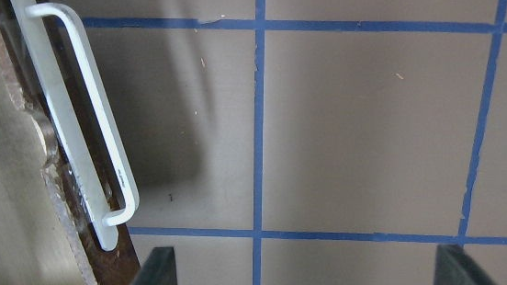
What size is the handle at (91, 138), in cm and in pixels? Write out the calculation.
True size ≈ 16.7 cm
Opposite edges: (43, 3), (121, 223)
Size in pixels = sqrt((121 - 43)^2 + (223 - 3)^2) = 233 px
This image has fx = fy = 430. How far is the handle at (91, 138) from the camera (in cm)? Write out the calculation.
Distance from the camera = focal length * true size / size in pixels = 430 * 16.7 / 233 = 30.8 cm
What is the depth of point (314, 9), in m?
0.427
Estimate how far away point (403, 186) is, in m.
0.483
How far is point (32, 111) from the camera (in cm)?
28.7
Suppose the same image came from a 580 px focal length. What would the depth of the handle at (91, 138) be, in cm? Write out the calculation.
Distance from the camera = focal length * true size / size in pixels = 580 * 16.7 / 233 = 41.6 cm
